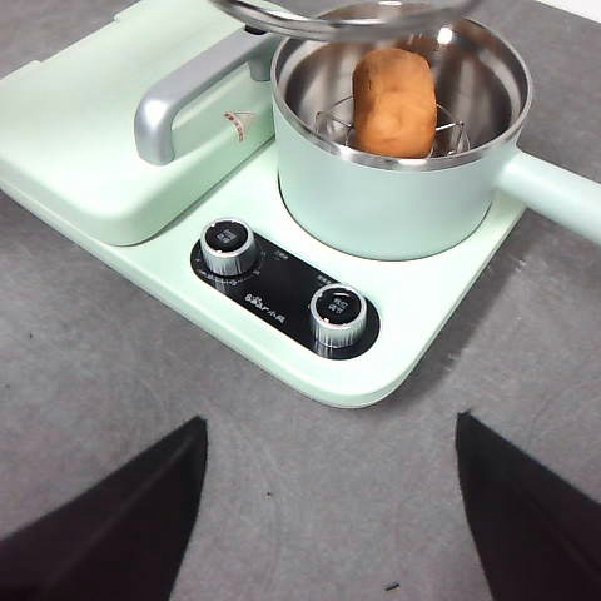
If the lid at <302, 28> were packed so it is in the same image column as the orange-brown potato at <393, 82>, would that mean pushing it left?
no
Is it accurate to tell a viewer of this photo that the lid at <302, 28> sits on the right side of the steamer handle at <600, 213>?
no
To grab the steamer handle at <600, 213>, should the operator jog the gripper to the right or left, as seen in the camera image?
right
